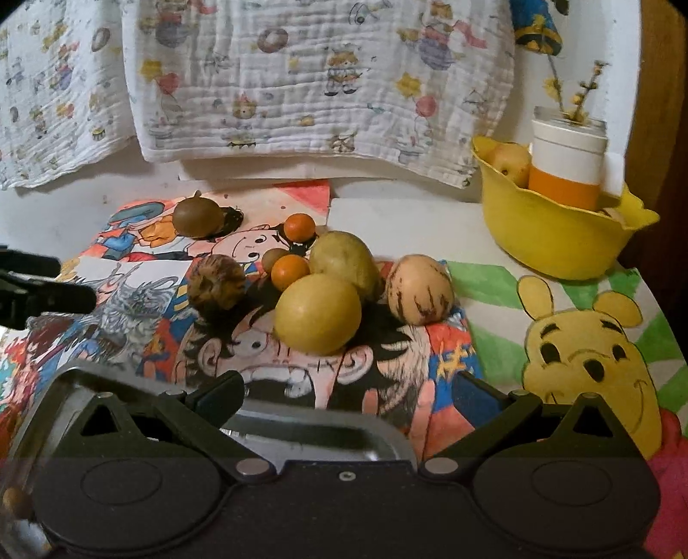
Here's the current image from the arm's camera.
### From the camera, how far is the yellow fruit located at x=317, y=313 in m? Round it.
Estimated at 0.21m.

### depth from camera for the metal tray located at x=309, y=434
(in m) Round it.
Maybe 0.18m.

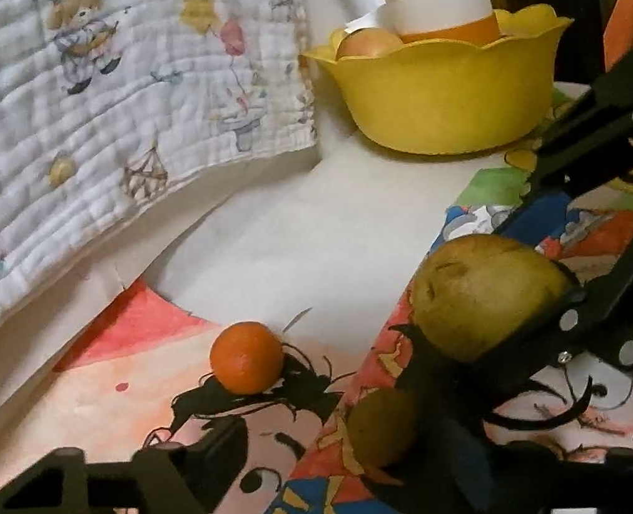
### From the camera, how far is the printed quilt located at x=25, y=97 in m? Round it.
Estimated at 0.18m.

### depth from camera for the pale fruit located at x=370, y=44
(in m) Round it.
Maybe 0.32m.

